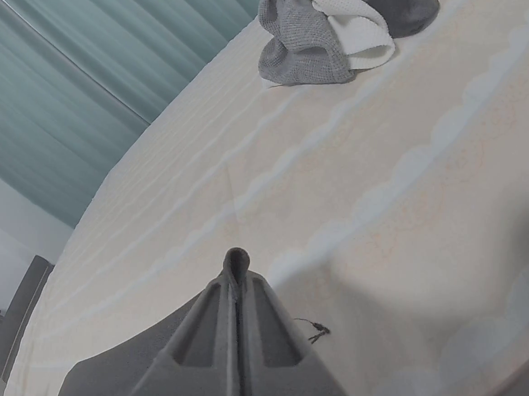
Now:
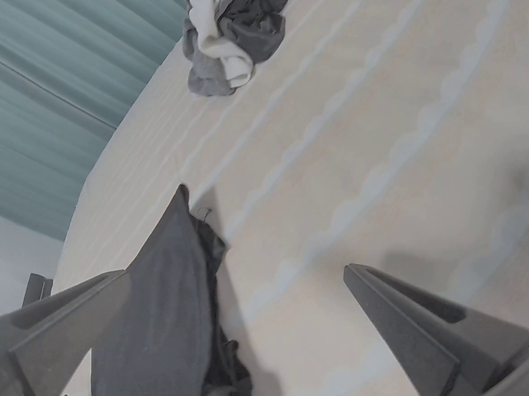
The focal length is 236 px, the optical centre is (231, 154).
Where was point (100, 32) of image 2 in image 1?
[150, 20]
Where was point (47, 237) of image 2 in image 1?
[61, 222]
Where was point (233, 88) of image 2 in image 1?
[354, 71]
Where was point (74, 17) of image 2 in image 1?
[126, 1]
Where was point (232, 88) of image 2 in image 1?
[352, 71]
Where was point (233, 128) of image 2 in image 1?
[372, 139]
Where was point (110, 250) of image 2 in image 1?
[103, 284]
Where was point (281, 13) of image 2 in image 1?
out of view
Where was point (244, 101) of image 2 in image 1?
[391, 92]
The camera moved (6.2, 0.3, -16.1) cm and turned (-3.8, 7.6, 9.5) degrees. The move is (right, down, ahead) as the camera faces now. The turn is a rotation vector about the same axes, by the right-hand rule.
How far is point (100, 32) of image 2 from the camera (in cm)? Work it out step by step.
Match in image 1: (150, 20)
Lens distortion: too large to triangulate
Depth by eye ≈ 129.9 cm
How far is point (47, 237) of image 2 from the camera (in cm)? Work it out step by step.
Match in image 1: (61, 222)
Lens distortion: too large to triangulate
Depth by eye ≈ 209.7 cm
